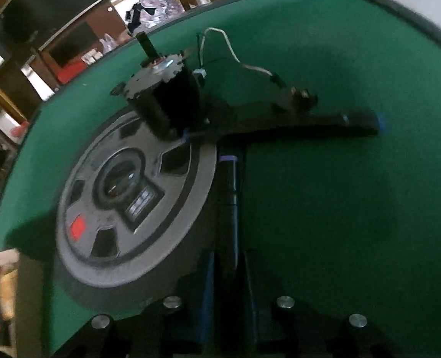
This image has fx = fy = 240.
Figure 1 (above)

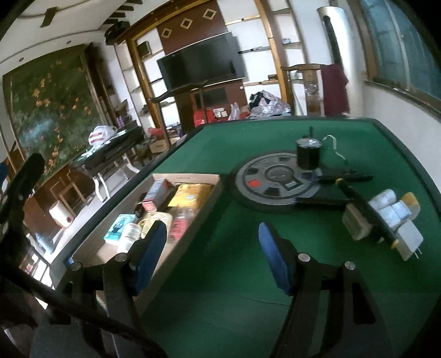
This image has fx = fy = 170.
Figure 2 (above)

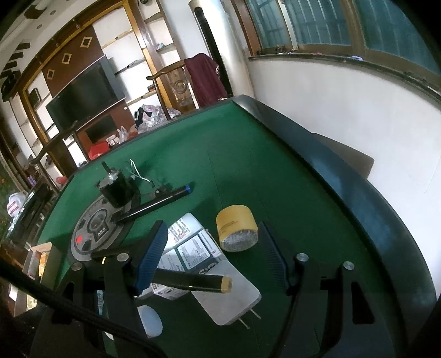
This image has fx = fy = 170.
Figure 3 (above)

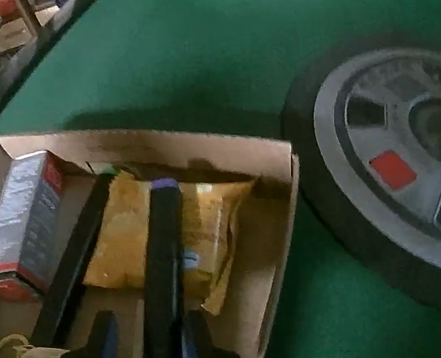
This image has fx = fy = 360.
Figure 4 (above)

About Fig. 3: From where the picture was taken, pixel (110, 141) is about two thousand forty millimetres away.
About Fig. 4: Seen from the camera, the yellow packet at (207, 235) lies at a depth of one hundred sixty millimetres.
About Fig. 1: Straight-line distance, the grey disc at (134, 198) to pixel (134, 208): nine millimetres.
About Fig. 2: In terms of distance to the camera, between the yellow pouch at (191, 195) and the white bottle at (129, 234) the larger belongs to the yellow pouch.
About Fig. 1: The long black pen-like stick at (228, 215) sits one hundred thirty-three millimetres from the camera.
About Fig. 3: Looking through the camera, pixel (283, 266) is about sixty-seven millimetres away.
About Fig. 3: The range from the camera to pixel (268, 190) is two hundred sixteen millimetres.
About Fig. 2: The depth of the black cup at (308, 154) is three hundred six millimetres.
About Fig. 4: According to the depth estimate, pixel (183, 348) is one hundred three millimetres from the camera.
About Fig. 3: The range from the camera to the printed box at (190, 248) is one hundred forty-nine millimetres.
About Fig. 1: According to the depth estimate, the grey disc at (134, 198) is one hundred eighty-three millimetres from the camera.
